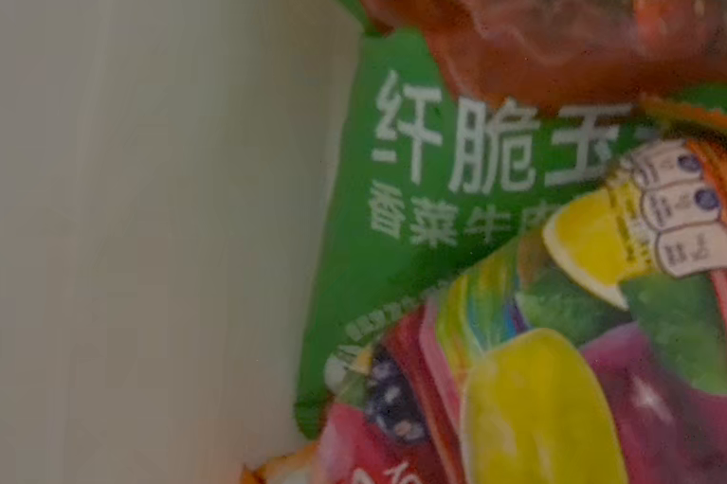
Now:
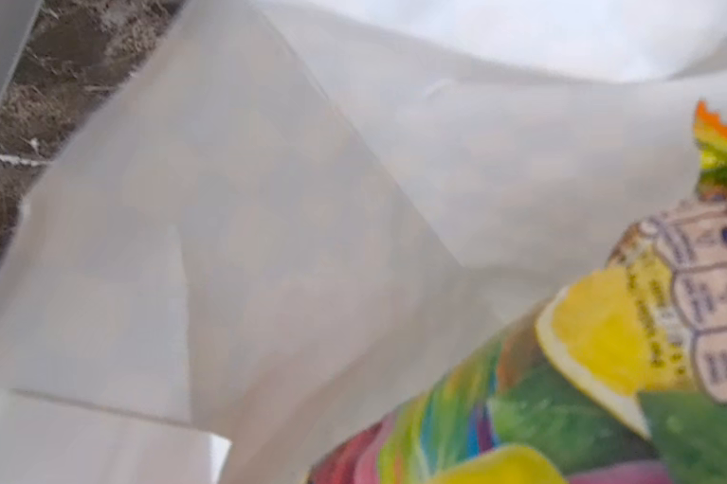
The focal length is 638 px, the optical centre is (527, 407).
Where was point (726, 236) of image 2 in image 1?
moved
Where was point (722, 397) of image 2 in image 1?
moved
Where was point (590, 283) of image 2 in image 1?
moved
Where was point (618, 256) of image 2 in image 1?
moved
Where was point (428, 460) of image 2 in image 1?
moved
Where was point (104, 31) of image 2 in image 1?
out of view
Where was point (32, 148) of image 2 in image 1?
out of view
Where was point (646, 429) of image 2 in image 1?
moved
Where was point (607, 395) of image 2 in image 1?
moved
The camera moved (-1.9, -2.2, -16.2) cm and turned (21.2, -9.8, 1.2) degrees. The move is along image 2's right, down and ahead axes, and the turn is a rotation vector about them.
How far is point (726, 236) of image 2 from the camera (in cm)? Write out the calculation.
Match in image 1: it moved, so can't triangulate
Depth ~ 7.3 cm
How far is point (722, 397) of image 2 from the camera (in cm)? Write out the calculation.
Match in image 1: it moved, so can't triangulate
Depth ~ 6.5 cm
